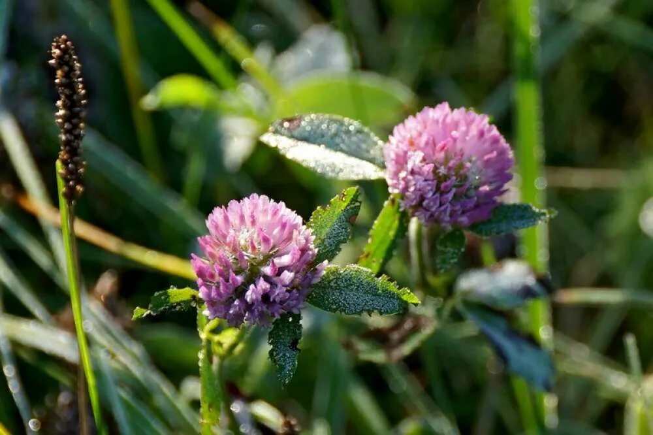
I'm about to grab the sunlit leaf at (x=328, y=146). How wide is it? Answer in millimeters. 13 millimeters
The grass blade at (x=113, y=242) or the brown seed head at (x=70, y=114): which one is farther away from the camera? the grass blade
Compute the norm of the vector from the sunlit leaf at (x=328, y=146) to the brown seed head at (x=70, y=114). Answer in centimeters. 6.2 centimeters
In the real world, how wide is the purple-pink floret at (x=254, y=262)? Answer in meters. 0.025 meters
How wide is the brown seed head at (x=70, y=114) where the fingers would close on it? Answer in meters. 0.006 meters
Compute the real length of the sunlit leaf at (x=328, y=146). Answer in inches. 1.0 inches
